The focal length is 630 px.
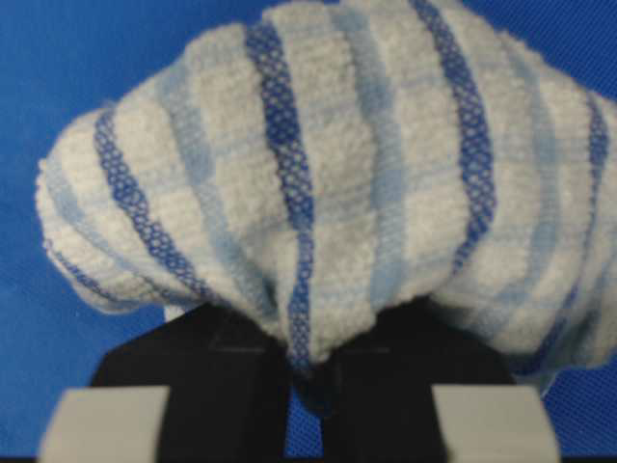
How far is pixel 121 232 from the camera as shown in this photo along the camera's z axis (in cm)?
9.4

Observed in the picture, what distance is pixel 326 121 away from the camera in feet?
0.280

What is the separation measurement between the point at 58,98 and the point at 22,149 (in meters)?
0.019

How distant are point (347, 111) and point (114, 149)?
0.111 ft

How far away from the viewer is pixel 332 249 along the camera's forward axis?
89mm

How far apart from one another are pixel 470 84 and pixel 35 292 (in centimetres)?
15.0

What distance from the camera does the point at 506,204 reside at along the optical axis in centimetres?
8.9

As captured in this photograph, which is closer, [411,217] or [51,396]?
[411,217]

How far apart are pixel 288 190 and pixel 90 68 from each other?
0.128 meters

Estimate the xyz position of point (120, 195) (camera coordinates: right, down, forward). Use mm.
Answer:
(-27, -7, 91)

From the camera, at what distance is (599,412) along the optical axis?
0.598ft

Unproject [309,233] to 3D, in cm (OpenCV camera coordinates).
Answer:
(0.1, -0.1, 8.9)

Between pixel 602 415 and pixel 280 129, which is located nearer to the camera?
pixel 280 129

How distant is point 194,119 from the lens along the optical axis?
0.086 m

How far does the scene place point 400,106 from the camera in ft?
0.284

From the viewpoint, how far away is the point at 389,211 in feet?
0.292

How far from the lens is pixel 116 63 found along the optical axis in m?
0.189

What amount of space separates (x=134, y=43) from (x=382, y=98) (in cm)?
12.6

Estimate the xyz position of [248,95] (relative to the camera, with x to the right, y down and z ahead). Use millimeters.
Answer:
(-8, -20, 85)

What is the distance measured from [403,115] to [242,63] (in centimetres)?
2.3
